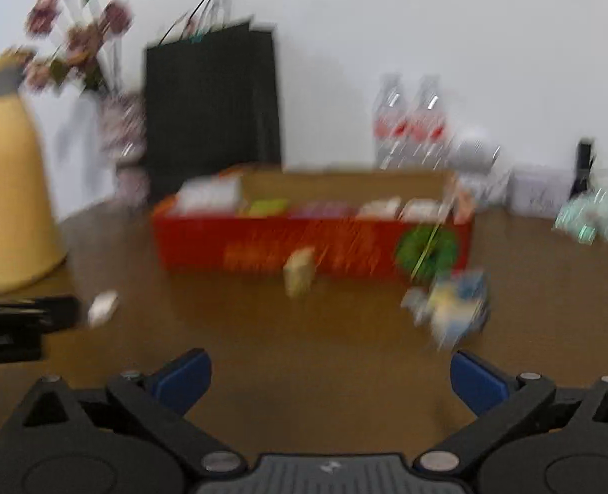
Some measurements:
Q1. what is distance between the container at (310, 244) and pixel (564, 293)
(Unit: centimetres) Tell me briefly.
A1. Straight-line distance, the container at (310, 244) to pixel (564, 293): 25.5 cm.

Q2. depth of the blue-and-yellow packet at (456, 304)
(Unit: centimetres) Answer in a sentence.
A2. The blue-and-yellow packet at (456, 304) is at a depth of 26.1 cm.

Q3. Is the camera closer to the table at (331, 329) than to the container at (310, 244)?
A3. Yes

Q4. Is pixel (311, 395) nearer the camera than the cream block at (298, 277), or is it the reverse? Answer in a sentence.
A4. Pixel (311, 395) and the cream block at (298, 277) differ in depth, and the closer of them is pixel (311, 395).

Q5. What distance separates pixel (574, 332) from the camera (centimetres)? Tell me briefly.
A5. The scene depth at pixel (574, 332) is 23.9 cm.

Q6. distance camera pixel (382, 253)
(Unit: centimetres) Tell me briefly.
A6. The distance from the camera to pixel (382, 253) is 32.7 cm.

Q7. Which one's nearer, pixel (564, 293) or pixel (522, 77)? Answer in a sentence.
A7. Of pixel (564, 293) and pixel (522, 77), nearest the camera position is pixel (564, 293).

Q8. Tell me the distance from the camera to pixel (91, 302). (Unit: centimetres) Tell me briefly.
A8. The depth of pixel (91, 302) is 34.3 cm.

